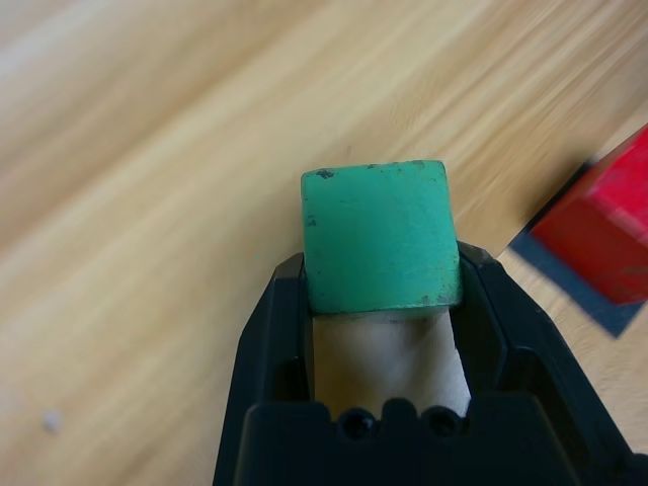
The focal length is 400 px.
How much farther the spot at <122, 126> is than the green block at <380, 236> from the camera: 6.5 centimetres.
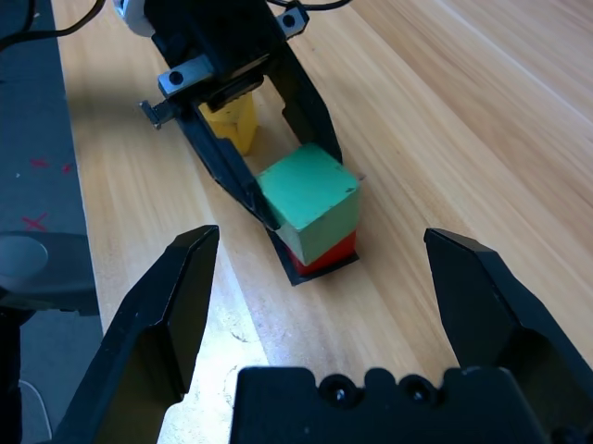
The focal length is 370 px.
How much farther the spot at <145, 200> is than the spot at <299, 189> from the camera: 9.8 centimetres.
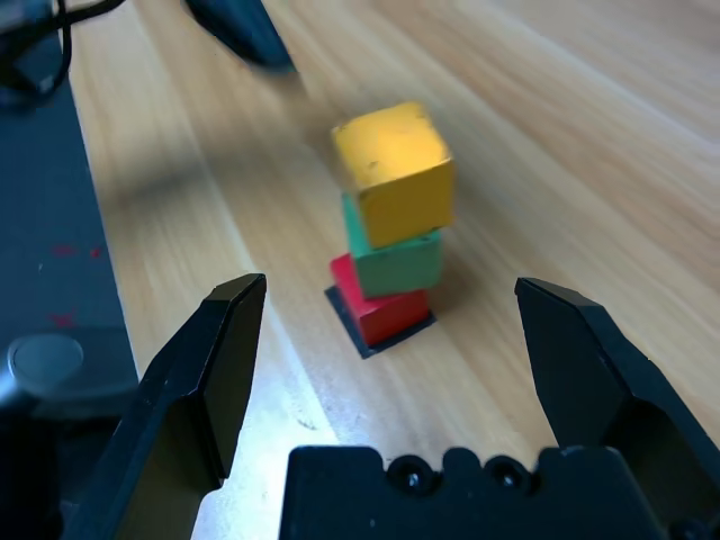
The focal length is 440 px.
How much farther the spot at <329, 48> is than the green block at <394, 264> from the camera: 21.6 centimetres.
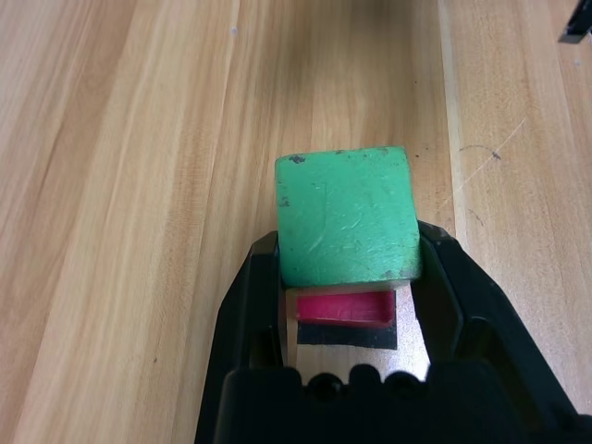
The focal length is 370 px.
How much farther the spot at <509, 187> is than the red block at <341, 306> from the camera: 5.1 centimetres.
